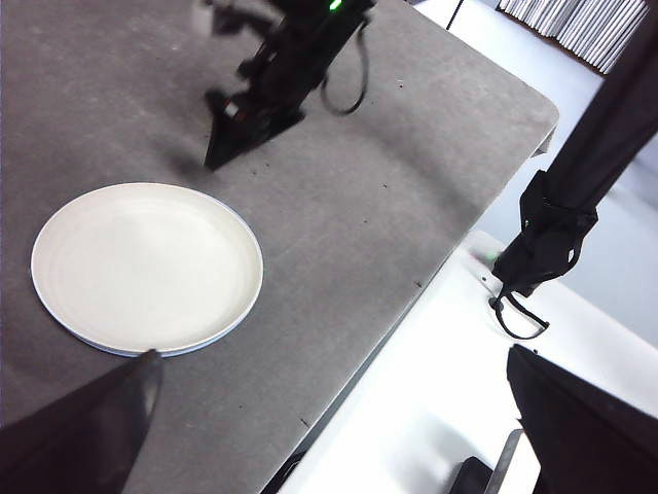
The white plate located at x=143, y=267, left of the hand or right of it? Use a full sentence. Measured against the claw, the white plate located at x=143, y=267 lies left.
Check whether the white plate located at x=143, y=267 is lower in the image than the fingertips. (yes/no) No.
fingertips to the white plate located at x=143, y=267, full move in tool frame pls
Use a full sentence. Move 0.195 m to the left, 0.112 m down and 0.328 m forward.
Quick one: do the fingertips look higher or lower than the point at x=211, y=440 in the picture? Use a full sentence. The fingertips are higher in the picture.
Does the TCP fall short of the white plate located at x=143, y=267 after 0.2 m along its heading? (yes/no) yes
